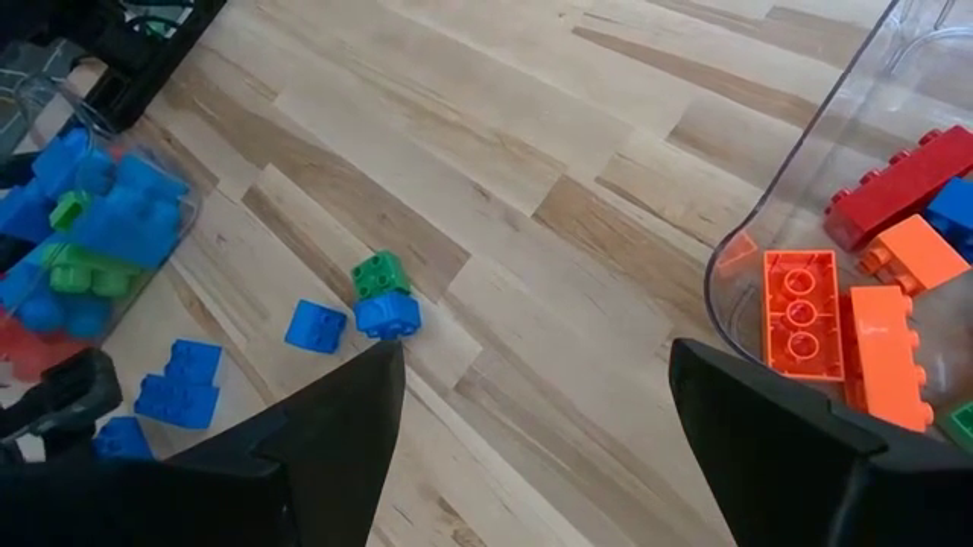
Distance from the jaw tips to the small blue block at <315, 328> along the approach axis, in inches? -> roughly 8.5 in
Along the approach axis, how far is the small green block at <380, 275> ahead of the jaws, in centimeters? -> roughly 22.7 cm
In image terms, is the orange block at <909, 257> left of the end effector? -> no
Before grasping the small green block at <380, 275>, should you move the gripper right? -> no
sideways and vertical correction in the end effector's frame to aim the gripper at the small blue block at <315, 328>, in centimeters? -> 13.9 cm to the left, 10.3 cm down
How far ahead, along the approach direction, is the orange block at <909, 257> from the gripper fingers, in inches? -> roughly 4.8 in
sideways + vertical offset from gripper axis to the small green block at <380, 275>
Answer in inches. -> 3.6 in to the left, 2.6 in down
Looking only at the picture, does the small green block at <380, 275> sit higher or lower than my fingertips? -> higher
